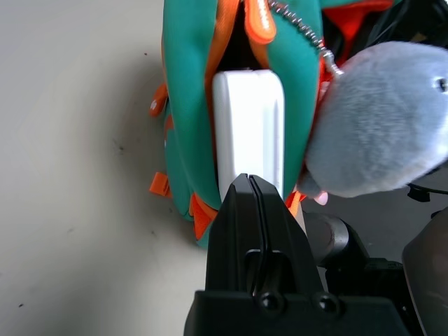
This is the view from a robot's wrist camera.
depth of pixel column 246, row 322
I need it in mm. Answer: The depth is 56 millimeters.
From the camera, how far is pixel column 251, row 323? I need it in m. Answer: Looks like 0.056 meters.
